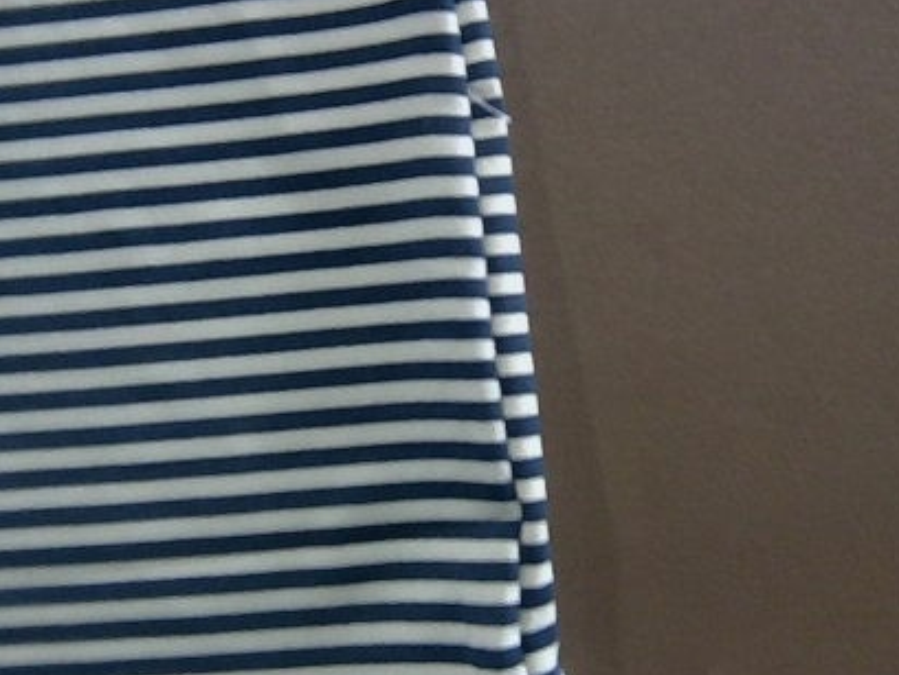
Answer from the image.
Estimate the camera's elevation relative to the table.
6.5 inches
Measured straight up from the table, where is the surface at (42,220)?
0.0 inches
